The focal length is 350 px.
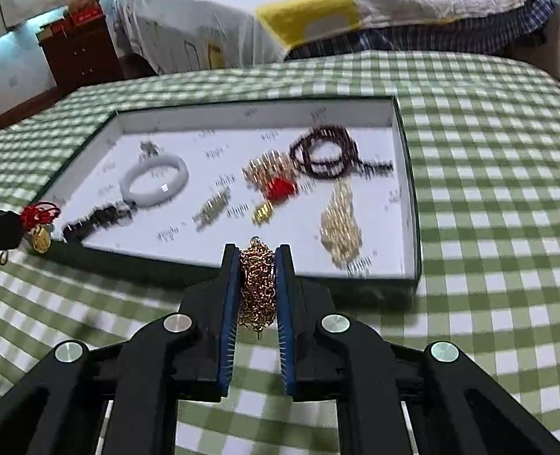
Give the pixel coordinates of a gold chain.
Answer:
[258, 286]

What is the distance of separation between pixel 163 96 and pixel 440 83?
40.7 cm

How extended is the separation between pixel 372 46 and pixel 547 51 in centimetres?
124.4

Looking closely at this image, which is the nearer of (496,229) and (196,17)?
(496,229)

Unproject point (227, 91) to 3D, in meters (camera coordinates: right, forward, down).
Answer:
(-0.071, 0.455, -0.186)

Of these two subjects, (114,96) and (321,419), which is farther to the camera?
(114,96)

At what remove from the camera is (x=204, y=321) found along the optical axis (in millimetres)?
83

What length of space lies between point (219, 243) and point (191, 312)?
0.180 m

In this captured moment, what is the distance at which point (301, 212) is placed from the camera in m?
0.276

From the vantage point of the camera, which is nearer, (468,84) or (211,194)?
(211,194)

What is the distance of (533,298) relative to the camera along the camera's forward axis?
188mm

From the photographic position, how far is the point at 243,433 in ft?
0.550

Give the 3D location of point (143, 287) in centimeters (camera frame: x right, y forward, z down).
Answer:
(-9.9, 24.4, 4.7)

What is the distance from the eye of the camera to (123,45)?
204.9 cm

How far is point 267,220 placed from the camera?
27.6cm

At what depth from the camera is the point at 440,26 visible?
730 mm

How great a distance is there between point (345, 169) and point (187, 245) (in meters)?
0.145

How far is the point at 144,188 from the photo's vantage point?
0.326 m
